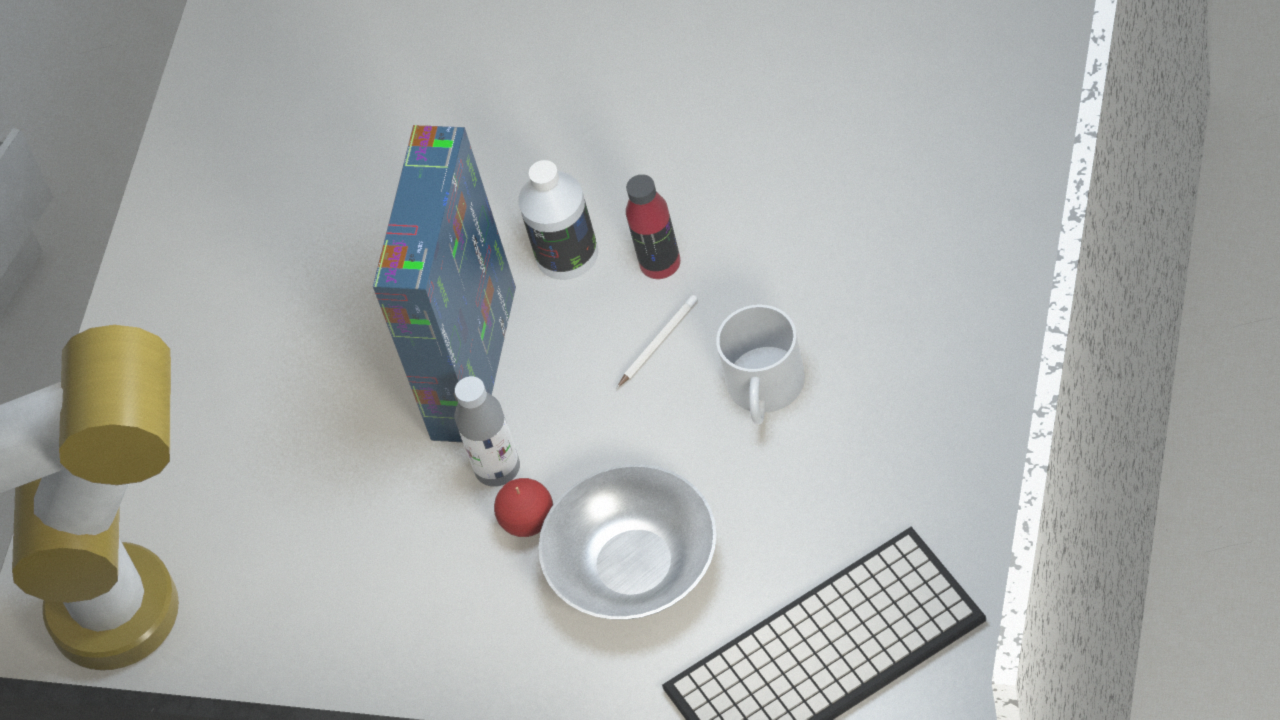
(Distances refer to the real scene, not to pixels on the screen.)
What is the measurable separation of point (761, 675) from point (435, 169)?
60.3 centimetres

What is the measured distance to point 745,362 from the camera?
12.140 ft

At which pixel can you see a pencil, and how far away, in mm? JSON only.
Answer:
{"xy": [658, 339], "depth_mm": 3728}

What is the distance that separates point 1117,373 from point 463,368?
26.73 inches

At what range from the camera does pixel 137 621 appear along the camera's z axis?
141.79 inches

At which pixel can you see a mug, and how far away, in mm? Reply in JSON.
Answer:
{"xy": [760, 359], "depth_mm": 3699}

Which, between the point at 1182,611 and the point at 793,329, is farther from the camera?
the point at 1182,611

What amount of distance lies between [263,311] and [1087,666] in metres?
0.974

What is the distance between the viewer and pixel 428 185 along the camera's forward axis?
3.535 metres

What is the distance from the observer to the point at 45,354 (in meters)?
4.644

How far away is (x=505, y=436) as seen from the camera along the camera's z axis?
3614mm

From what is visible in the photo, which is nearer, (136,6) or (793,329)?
(793,329)

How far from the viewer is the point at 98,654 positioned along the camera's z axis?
11.774 ft

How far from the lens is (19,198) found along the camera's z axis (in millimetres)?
4503

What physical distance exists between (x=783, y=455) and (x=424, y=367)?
1.251ft

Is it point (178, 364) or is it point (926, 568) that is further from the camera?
point (178, 364)

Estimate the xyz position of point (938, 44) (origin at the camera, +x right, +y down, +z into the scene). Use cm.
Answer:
(33.0, -34.9, 390.0)

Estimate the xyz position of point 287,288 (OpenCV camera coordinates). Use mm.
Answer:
(-385, -78, 3852)

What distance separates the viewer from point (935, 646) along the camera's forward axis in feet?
11.378
